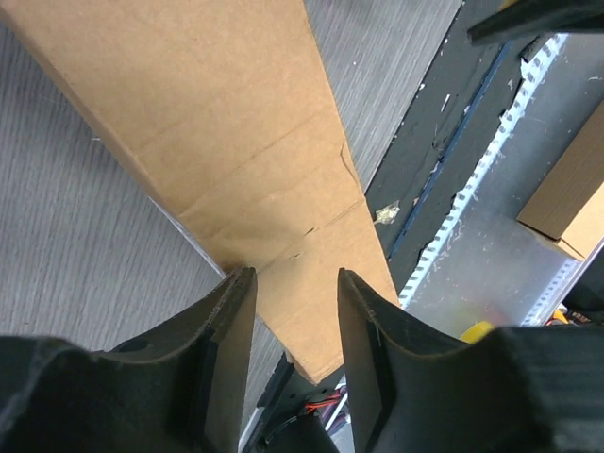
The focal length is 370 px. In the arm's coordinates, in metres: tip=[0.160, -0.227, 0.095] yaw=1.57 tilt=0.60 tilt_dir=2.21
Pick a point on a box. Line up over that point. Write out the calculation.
Box: at (206, 94)
Going straight down, the gripper lands at: (282, 260)
Offset right in the image: about -0.024 m
Offset up in the image: about 0.070 m
Image right, in the arm's axes = (cos(yaw), sin(yaw)) = (cos(1.57), sin(1.57)) = (0.001, 1.000)
Image up, in the arm's axes = (-sin(yaw), cos(yaw)) = (-1.000, 0.001)
Move = offset right * image right + offset up * image up = -0.024 * (0.001, 1.000) + 0.070 * (-1.000, 0.001) = (-0.070, -0.024) m
Goal = tip + move = (0.160, -0.227) + (-0.070, -0.024) = (0.090, -0.251) m
Distance to move = sqrt((-0.070)^2 + (-0.024)^2) = 0.074 m
Lined up before moving (within 0.02 m)? 0.074 >= 0.02, so no
